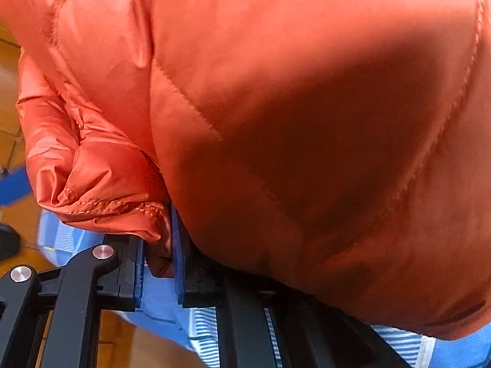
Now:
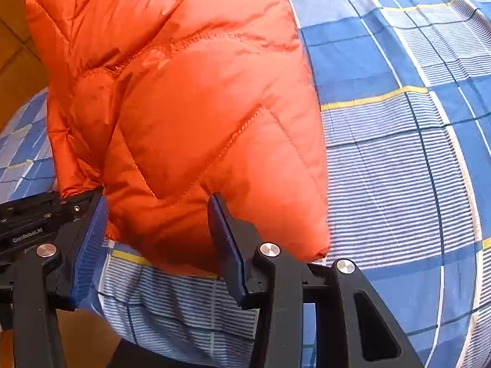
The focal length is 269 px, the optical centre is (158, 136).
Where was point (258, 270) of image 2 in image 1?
on the gripper
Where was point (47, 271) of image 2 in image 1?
on the gripper
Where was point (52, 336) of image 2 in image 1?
on the gripper
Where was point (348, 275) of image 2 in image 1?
on the gripper
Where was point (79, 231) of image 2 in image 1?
on the gripper
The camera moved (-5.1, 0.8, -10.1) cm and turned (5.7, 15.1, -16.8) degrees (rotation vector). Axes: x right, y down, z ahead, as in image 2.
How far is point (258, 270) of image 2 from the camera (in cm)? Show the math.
Match in image 1: it moves with the camera, so can't triangulate
Estimated depth ≈ 7.1 cm
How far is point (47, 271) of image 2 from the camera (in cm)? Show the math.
Match in image 1: it moves with the camera, so can't triangulate
Estimated depth ≈ 6.9 cm
